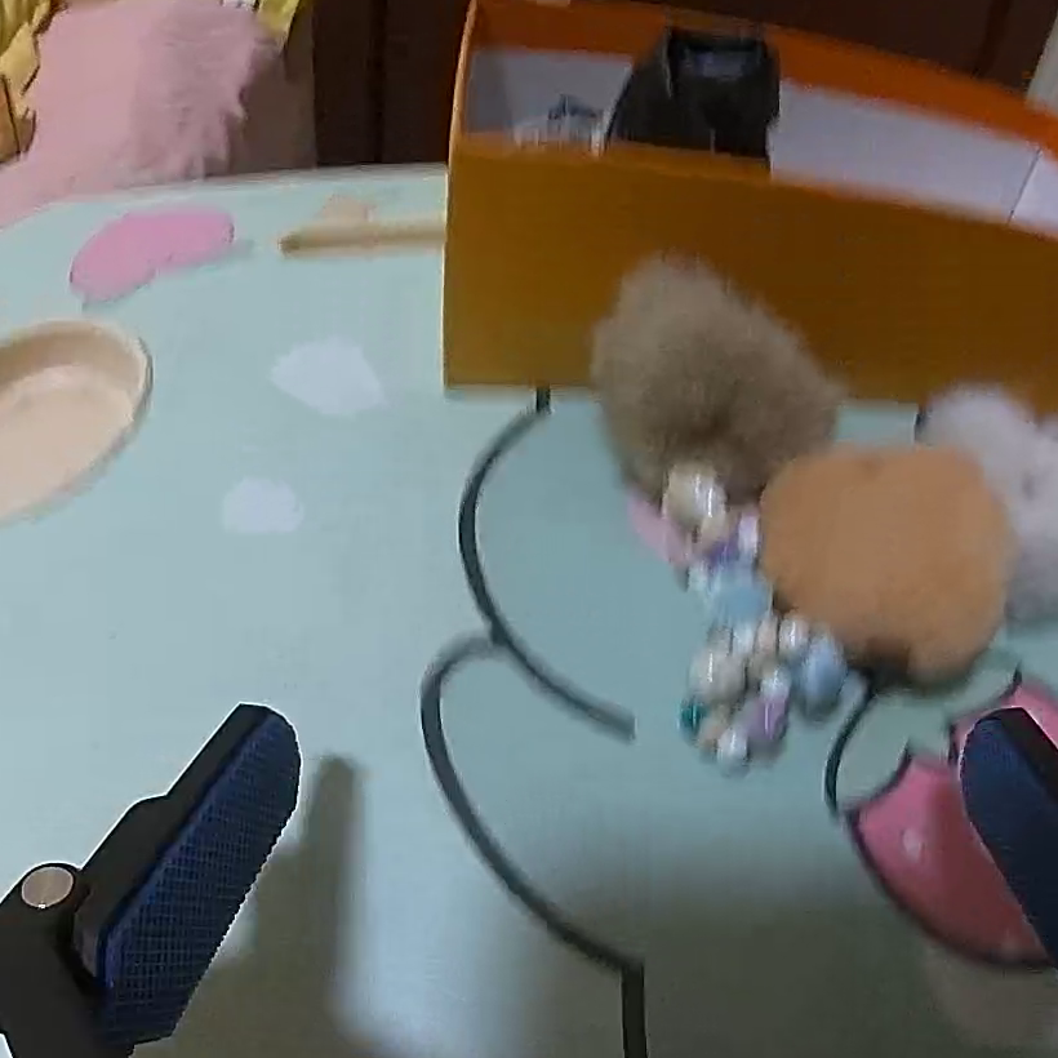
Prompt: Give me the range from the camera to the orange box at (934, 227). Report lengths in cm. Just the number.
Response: 17

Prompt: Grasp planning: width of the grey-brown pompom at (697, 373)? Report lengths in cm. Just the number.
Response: 4

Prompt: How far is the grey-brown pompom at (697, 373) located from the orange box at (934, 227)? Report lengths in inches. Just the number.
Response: 3

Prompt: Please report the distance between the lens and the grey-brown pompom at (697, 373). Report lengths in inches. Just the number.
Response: 6

